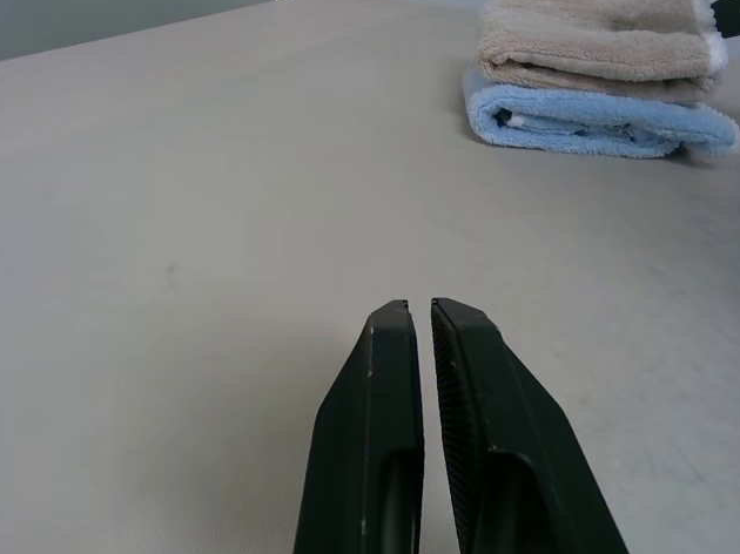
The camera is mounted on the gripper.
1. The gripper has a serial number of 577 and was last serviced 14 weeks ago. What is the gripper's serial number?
577
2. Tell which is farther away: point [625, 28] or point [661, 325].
The more distant is point [625, 28].
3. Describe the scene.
A dark two-fingered gripper points over a mostly bare, pale surface. Near the top right, a folded beige towel rests on a folded light blue one.
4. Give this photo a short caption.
Gripper near folded towels
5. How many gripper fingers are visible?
Two gripper fingers are visible.
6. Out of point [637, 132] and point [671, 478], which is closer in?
The nearer one is point [671, 478].
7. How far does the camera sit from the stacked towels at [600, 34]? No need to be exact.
12 inches.
